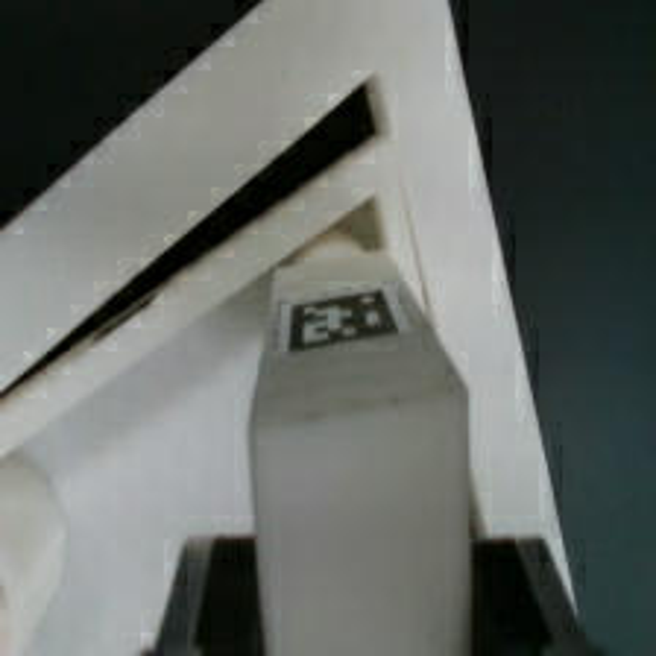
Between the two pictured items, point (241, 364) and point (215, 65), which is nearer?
point (215, 65)

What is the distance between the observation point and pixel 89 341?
122mm

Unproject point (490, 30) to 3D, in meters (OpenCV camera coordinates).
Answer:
(0.048, -0.051, 0.143)

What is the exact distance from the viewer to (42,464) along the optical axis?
150 millimetres

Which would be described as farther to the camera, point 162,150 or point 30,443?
point 30,443

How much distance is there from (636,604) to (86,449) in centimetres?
20.0

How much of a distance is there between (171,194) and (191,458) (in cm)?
5.7

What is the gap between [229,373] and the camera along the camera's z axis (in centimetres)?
15.1

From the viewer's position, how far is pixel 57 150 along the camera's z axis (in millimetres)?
140

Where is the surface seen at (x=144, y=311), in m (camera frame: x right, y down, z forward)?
(-0.049, -0.002, 0.121)

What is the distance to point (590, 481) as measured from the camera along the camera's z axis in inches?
6.56

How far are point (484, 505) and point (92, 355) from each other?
4.35 inches

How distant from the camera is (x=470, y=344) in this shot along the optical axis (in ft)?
0.42

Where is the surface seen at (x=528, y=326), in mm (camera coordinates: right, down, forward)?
(66, 1, 157)

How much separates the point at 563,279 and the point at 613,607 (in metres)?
0.08

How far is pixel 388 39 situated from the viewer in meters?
0.12

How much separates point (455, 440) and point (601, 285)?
0.12m

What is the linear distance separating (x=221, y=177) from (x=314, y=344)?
0.175 ft

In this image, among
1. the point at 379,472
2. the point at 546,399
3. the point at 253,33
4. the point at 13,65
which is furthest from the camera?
the point at 546,399

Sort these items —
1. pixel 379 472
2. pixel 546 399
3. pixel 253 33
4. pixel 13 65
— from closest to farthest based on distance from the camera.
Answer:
pixel 379 472
pixel 253 33
pixel 13 65
pixel 546 399

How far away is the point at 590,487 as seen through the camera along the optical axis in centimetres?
16.7

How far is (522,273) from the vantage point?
0.506 feet

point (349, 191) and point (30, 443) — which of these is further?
point (30, 443)
